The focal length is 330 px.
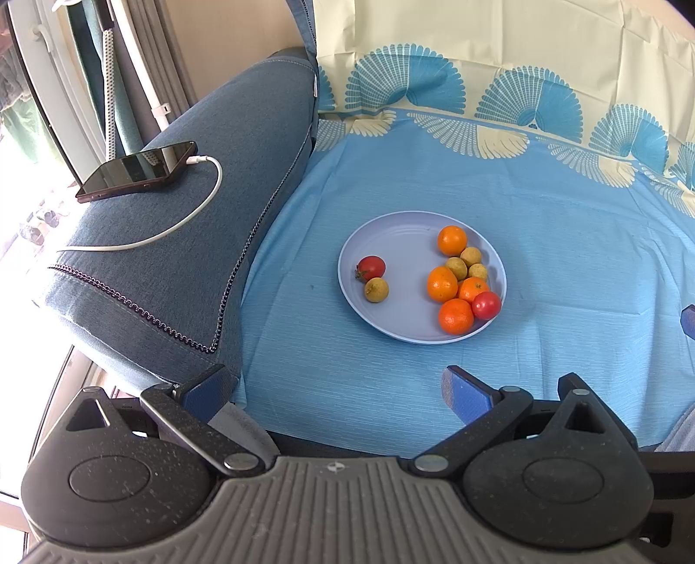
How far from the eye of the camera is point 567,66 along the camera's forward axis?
0.432m

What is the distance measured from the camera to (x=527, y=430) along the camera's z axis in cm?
8.1

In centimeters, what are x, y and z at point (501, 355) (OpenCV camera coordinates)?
(17.3, 6.9, 30.6)

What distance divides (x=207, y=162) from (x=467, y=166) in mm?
425

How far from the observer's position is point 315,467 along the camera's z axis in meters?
0.059

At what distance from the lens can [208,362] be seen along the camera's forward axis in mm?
275

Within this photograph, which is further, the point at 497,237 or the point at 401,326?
the point at 497,237

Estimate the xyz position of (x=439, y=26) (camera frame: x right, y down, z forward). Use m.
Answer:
(0.203, -0.529, 0.461)

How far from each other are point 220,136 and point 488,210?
39.3cm

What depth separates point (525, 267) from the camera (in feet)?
1.220

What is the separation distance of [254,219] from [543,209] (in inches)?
17.37

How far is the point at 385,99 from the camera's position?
1.919 feet

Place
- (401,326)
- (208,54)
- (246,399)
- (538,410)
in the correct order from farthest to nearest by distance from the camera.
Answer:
(208,54) > (401,326) > (246,399) > (538,410)

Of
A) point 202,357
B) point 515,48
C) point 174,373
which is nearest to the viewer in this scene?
point 174,373

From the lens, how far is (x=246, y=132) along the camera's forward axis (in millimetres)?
390

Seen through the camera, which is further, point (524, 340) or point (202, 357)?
point (524, 340)

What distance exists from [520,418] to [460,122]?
640 mm

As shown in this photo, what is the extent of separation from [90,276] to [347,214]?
0.343 meters

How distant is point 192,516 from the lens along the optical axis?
0.041m

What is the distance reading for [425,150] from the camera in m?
0.536

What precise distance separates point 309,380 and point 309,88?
1.791ft

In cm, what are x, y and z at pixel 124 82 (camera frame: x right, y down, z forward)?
(-53.5, -52.0, 54.4)

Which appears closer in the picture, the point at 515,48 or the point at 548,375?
the point at 548,375
